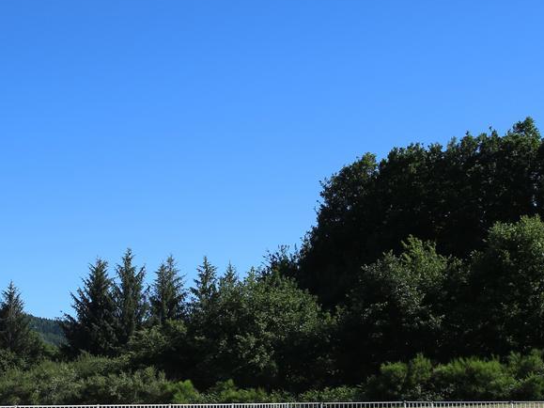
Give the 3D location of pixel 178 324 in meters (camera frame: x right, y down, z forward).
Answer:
(-4.61, 5.98, 44.98)

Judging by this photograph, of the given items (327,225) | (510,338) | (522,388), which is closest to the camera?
(522,388)

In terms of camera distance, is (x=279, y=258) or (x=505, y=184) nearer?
(x=505, y=184)

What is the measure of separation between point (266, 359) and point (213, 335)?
394 centimetres

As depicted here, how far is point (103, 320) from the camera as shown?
5987cm

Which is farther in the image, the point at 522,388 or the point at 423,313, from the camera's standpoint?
the point at 423,313

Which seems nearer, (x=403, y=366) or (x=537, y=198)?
(x=403, y=366)

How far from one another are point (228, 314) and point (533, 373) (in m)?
15.5

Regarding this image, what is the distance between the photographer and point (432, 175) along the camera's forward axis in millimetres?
48700

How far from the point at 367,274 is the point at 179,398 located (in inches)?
423

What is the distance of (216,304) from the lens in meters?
42.9

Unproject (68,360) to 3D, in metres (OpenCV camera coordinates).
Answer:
(-13.28, 10.19, 58.62)

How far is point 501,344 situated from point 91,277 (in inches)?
1273

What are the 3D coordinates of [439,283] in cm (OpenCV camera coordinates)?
(704, 338, 3923)

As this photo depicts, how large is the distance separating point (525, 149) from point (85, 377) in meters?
23.9

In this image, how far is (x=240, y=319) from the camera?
41.2 meters

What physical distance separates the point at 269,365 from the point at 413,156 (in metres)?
16.3

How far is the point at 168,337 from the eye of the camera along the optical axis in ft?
146

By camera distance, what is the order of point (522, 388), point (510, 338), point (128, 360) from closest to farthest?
point (522, 388), point (510, 338), point (128, 360)

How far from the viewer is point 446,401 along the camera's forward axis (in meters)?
28.9

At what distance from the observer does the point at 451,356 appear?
123 ft

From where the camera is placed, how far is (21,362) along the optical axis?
57462 millimetres

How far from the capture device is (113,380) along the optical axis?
1522 inches
